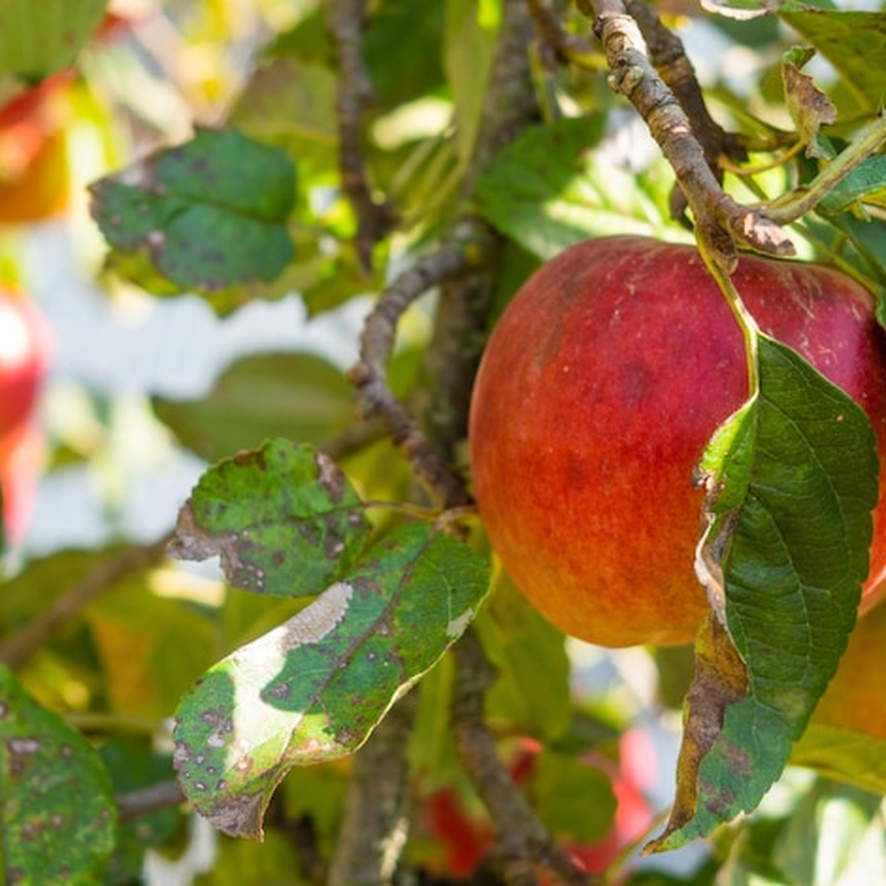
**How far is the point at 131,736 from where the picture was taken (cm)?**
Around 54.7 cm

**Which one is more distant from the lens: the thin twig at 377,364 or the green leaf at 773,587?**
The thin twig

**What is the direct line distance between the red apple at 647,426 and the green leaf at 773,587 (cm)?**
Around 3.3 cm

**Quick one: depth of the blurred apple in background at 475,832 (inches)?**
Around 27.6 in

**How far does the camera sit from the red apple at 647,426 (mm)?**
Around 378 mm

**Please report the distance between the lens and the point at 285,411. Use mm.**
Around 614 mm

